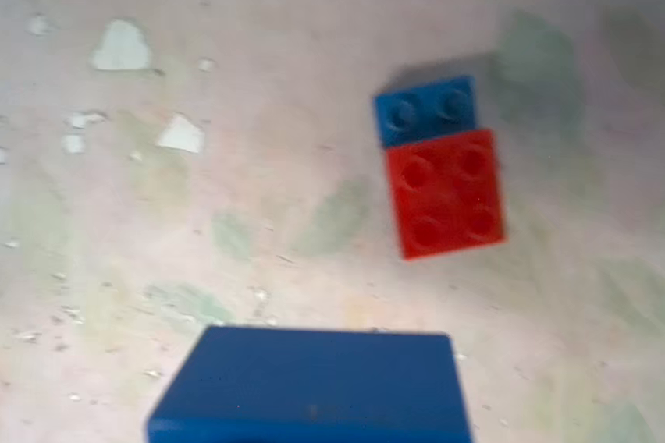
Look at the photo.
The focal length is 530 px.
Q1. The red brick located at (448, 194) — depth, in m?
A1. Roughly 0.154 m.

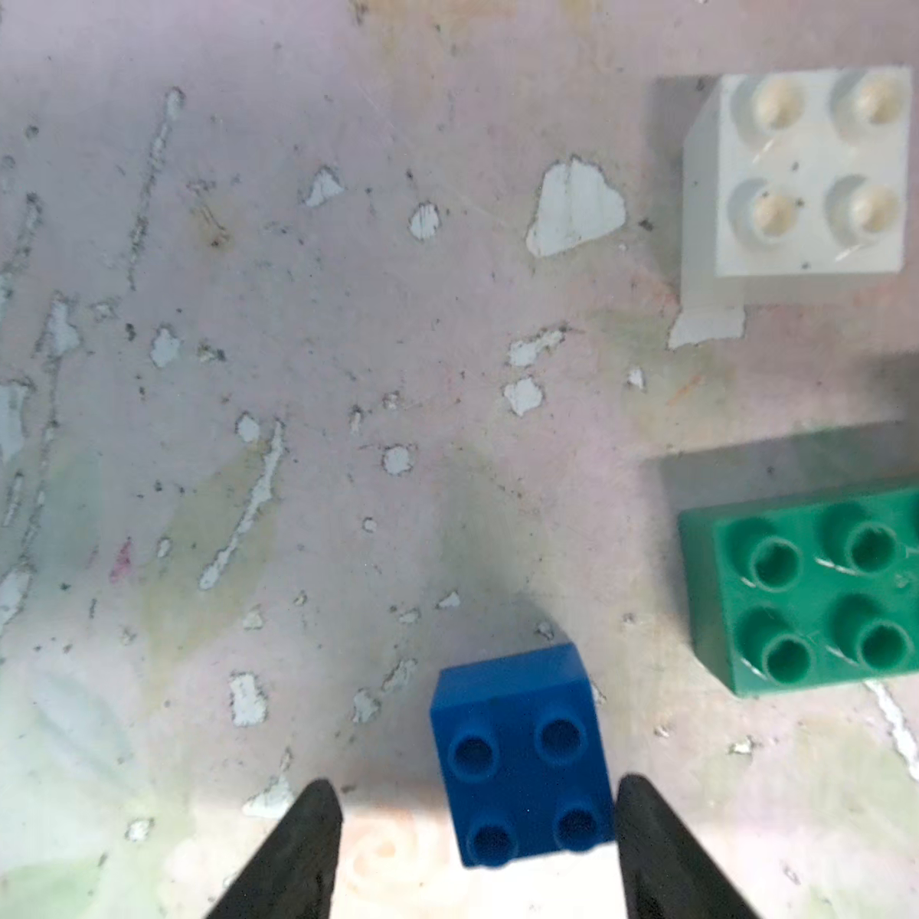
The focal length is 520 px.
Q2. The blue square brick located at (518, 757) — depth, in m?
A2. Roughly 0.093 m.

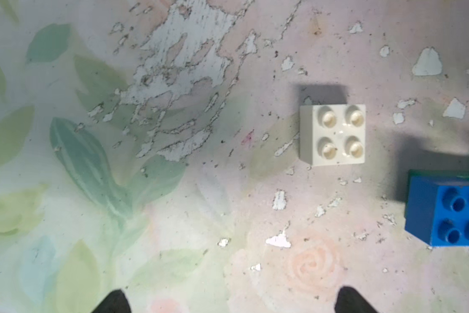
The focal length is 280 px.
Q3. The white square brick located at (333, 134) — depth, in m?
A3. Roughly 0.156 m.

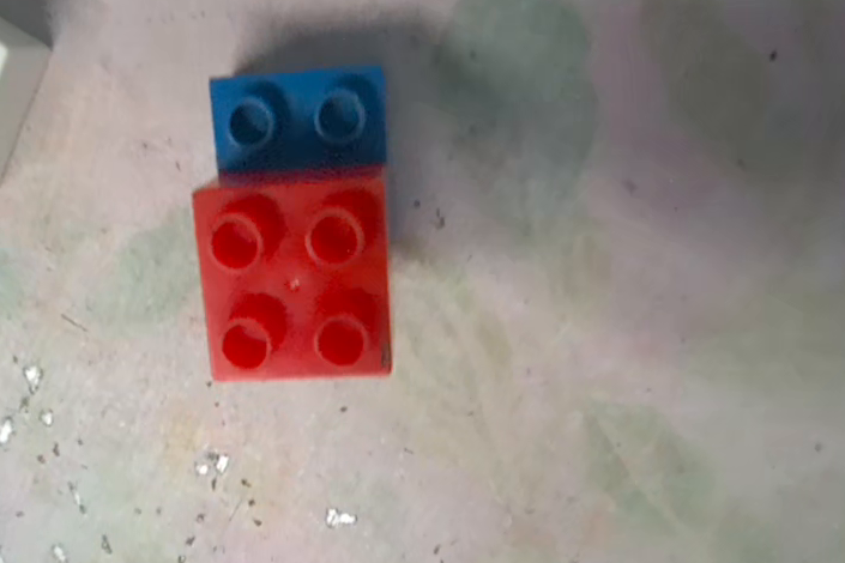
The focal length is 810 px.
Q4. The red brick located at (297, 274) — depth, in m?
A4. Roughly 0.136 m.

